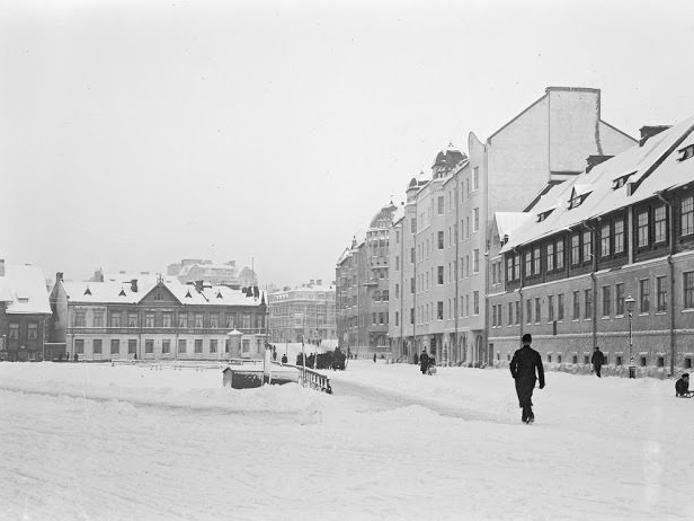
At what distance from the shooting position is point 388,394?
31.1 meters

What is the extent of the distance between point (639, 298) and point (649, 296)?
3.33ft

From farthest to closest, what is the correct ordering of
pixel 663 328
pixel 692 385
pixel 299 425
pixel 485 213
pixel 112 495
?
1. pixel 485 213
2. pixel 663 328
3. pixel 692 385
4. pixel 299 425
5. pixel 112 495

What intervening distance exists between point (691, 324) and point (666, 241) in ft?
12.6

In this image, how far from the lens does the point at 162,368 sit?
72133 millimetres

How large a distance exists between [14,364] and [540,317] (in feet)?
117

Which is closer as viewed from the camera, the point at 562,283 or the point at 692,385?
the point at 692,385

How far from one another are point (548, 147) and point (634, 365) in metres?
26.7

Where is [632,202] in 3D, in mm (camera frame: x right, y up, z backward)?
(12220, 2482, -38921)

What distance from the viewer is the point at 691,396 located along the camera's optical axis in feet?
84.9

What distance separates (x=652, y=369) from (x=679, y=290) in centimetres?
347

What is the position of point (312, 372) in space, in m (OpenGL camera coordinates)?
(-1.36, -4.45, -36.03)

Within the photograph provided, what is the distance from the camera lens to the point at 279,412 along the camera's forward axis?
21838mm

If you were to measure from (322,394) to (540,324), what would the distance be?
25.5 metres

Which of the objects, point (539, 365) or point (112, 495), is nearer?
point (112, 495)

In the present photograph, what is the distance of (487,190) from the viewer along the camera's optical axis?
6282cm

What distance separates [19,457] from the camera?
44.6 ft

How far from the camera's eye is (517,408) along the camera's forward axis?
22532 millimetres

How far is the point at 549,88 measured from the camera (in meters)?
61.0

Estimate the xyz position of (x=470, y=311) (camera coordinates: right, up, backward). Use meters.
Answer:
(9.14, -3.80, -67.35)

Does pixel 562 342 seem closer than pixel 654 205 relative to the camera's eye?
No

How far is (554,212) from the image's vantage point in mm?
52764

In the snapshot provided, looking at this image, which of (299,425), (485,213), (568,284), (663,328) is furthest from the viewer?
(485,213)
